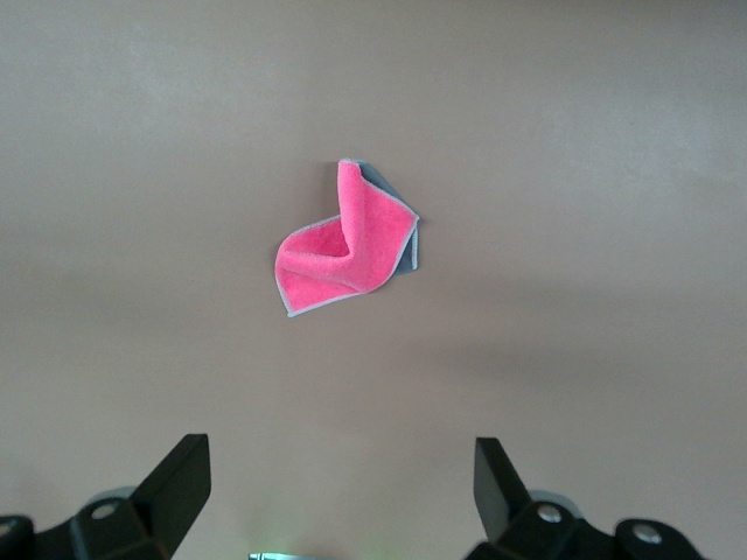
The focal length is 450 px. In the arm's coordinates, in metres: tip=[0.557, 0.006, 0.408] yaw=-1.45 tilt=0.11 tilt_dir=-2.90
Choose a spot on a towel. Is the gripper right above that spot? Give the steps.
Towel: pixel (346, 244)
Where the gripper would land: (359, 261)
Error right in the image ≈ -0.016 m
Error up in the image ≈ 0.016 m
Image right, in the arm's axes = (cos(yaw), sin(yaw)) = (cos(-1.45), sin(-1.45)) = (0.121, -0.993)
Image up, in the arm's axes = (-sin(yaw), cos(yaw)) = (0.993, 0.121)
Move = error right × image right + error up × image up = -0.016 × (0.121, -0.993) + 0.016 × (0.993, 0.121) = (0.014, 0.018) m
Goal = tip + move = (0.557, 0.006) + (0.014, 0.018) = (0.571, 0.024) m
Length of the move = √(0.014² + 0.018²) = 0.023 m
Lined up (within 0.02 m)? 0.023 ≥ 0.02, so no
